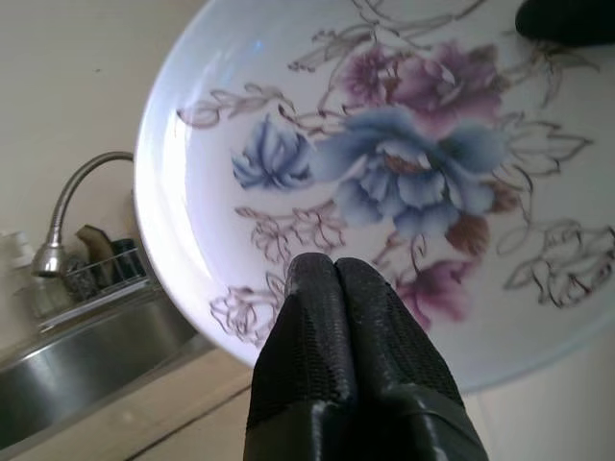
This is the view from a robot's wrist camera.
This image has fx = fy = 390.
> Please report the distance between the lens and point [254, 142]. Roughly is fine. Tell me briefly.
Maybe 0.19m.
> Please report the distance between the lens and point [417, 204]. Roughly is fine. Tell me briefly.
Maybe 0.15m.
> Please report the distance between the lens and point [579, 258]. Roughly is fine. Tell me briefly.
Maybe 0.12m.
